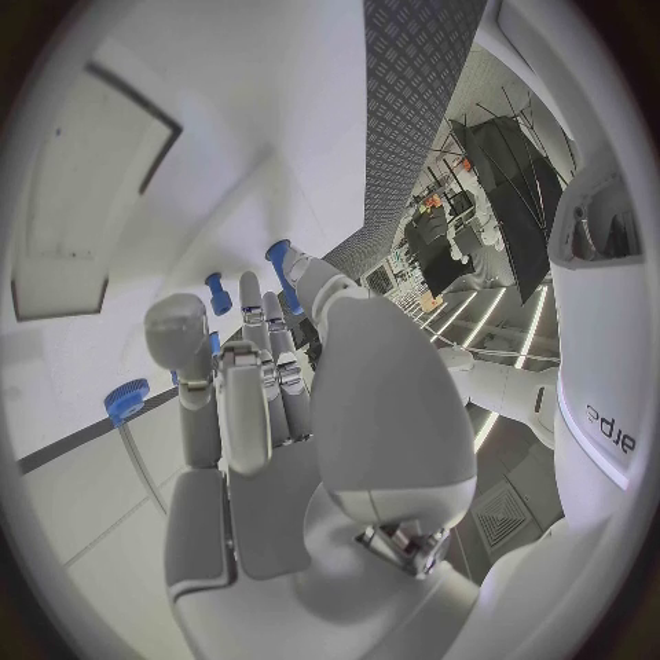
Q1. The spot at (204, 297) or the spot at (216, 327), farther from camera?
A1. The spot at (216, 327).

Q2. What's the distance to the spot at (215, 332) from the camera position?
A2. About 18.9cm.

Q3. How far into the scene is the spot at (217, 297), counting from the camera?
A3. About 10.5cm.

